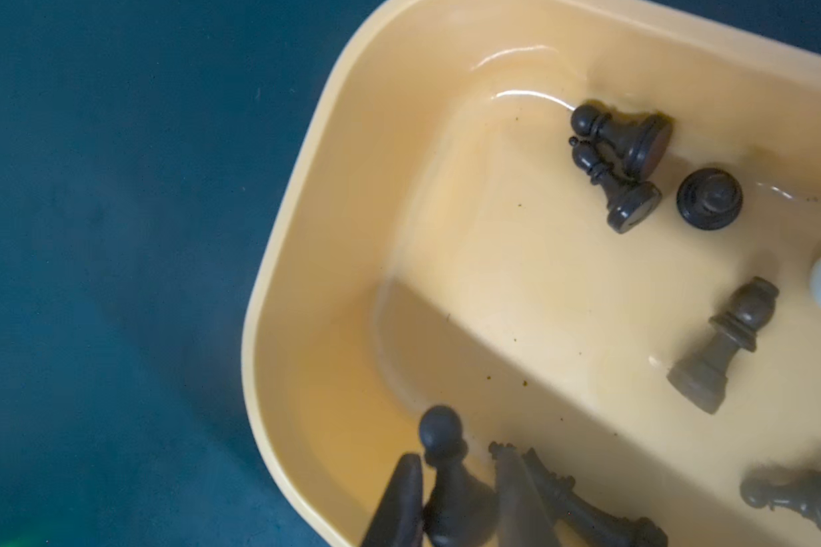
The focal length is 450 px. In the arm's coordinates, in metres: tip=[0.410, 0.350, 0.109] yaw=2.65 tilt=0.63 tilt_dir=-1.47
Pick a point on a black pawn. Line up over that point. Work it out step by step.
Black pawn: pixel (452, 498)
Going straight down, the gripper lands at: (446, 483)
Offset right in the picture ≈ 0.005 m
Offset up in the picture ≈ 0.001 m
Picture right, in the arm's axes = (cos(yaw), sin(yaw)) = (cos(2.65), sin(2.65)) = (-0.882, 0.472)
Picture up, in the arm's axes = (-sin(yaw), cos(yaw)) = (-0.472, -0.882)
Move = offset right × picture right + offset up × picture up = 0.005 × (-0.882, 0.472) + 0.001 × (-0.472, -0.882) = (-0.005, 0.001) m
New position = tip + move = (0.410, 0.350) + (-0.005, 0.001) = (0.405, 0.351) m
Distance to move = √((-0.005)² + 0.001²) = 0.005 m
Lined up to begin with (within 0.02 m)? 0.005 < 0.02, so yes
